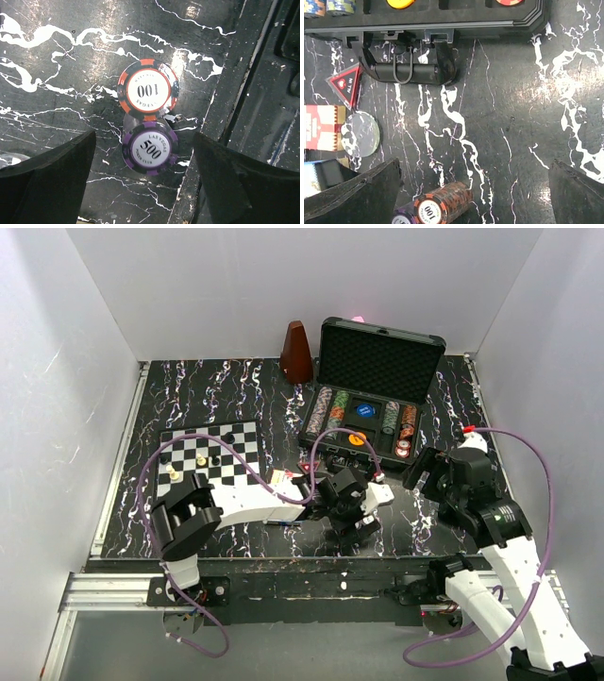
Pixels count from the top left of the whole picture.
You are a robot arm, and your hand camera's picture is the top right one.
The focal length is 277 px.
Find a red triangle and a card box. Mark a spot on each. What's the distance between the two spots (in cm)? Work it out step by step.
Red triangle: at (347, 83), depth ~ 39.6 cm
Card box: at (317, 126), depth ~ 40.2 cm
Difference in the image plane ~ 7.9 cm
Depth difference = 40.2 - 39.6 = 0.6 cm
Total distance = sqrt(difference in the image plane**2 + depth difference**2) = sqrt(7.9**2 + 0.6**2) = 7.9 cm
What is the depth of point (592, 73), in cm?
28.6
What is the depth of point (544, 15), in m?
0.27
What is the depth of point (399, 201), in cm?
37.8
